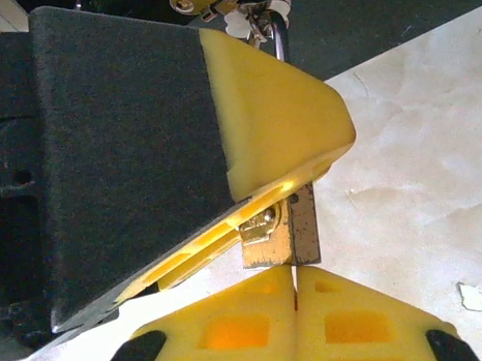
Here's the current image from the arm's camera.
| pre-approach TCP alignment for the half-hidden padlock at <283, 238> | 2 mm to the left, then 12 mm up |
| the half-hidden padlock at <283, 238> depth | 90 mm |
